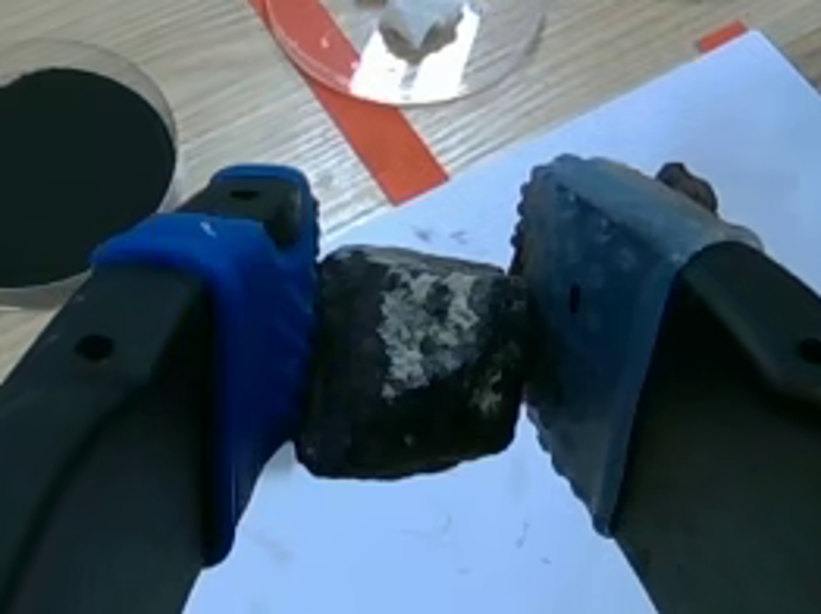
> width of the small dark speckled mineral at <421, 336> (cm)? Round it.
2 centimeters
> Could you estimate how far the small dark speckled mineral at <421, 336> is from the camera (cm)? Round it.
13 centimeters
